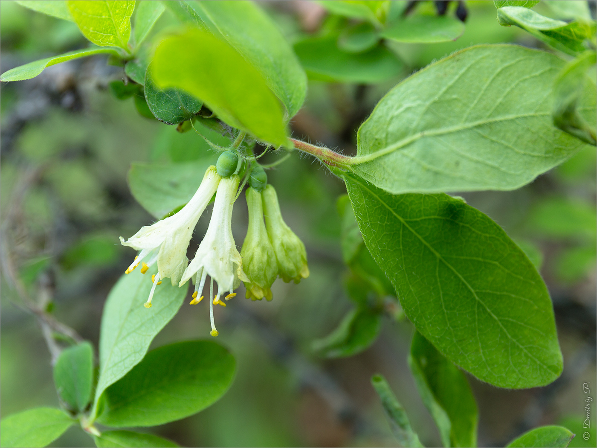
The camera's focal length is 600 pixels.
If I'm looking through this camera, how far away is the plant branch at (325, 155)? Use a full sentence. The depth at the plant branch at (325, 155) is 3.1 in.
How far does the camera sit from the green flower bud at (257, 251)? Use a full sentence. The picture puts the green flower bud at (257, 251) at a depth of 3.2 in.
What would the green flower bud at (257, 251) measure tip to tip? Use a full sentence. The length of the green flower bud at (257, 251) is about 0.6 in.
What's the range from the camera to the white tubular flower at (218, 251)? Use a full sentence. Along the camera's viewing axis, the white tubular flower at (218, 251) is 3.1 in out.
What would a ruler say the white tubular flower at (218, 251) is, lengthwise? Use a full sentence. The span of the white tubular flower at (218, 251) along its longest direction is 0.8 in.
